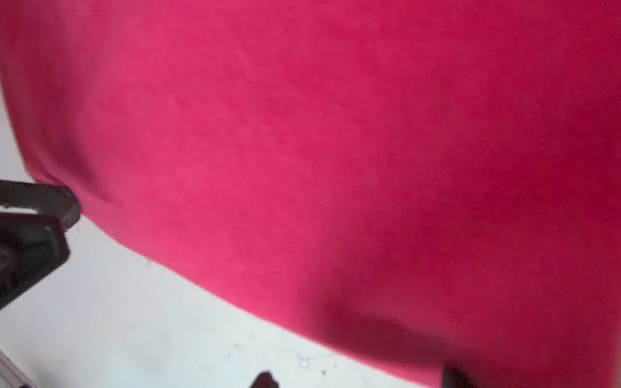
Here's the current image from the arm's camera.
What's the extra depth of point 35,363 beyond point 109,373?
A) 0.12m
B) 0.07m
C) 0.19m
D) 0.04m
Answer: A) 0.12m
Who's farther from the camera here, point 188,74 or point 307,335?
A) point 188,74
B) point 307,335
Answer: B) point 307,335
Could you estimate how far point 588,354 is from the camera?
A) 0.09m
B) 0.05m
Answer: A) 0.09m
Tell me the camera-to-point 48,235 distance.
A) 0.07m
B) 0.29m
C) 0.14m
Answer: C) 0.14m
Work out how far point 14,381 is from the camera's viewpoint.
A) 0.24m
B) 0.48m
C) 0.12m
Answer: B) 0.48m
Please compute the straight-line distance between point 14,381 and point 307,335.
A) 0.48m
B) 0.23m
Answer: A) 0.48m
